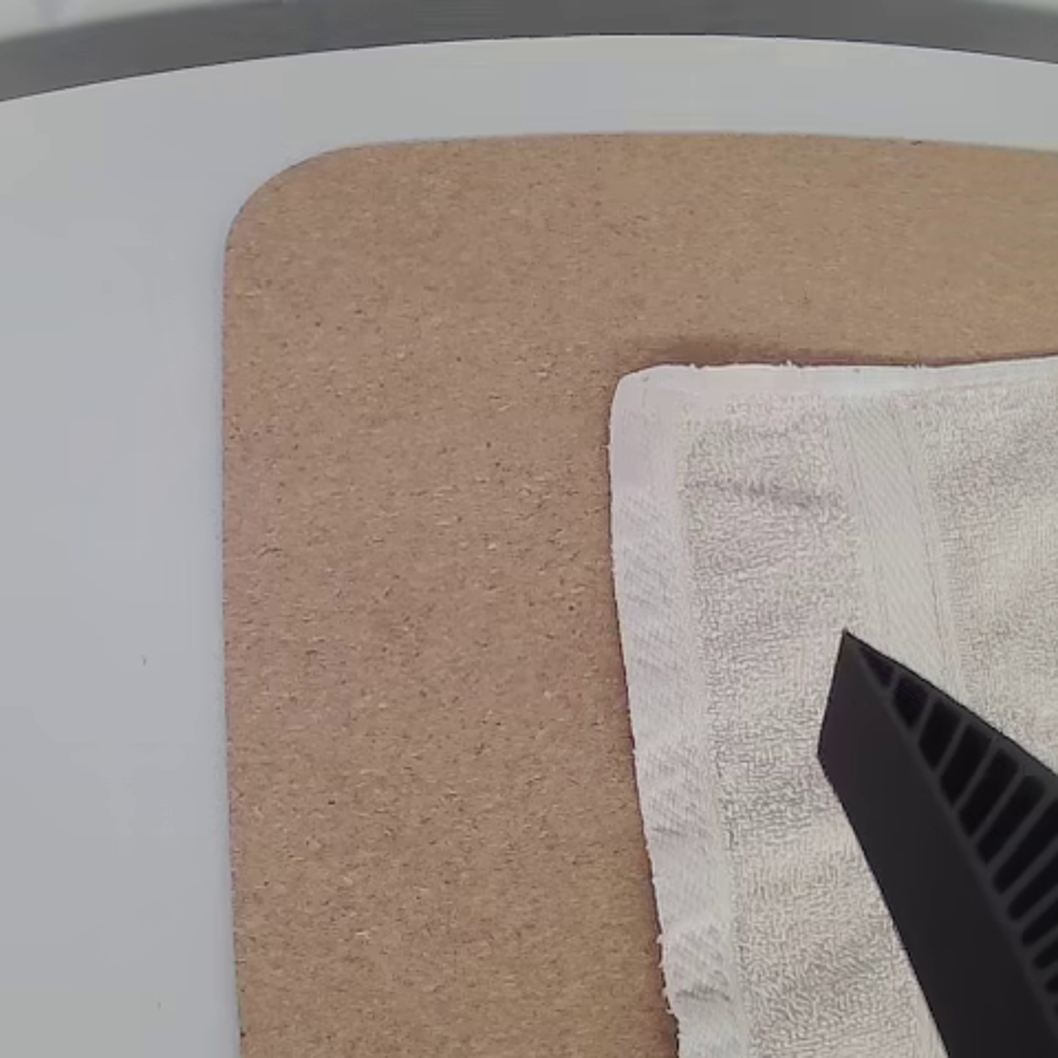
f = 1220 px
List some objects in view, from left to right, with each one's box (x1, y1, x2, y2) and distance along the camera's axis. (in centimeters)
1. brown cork mat: [225, 137, 1058, 1058]; 26.8 cm
2. white towel: [611, 359, 1058, 1058]; 29.3 cm

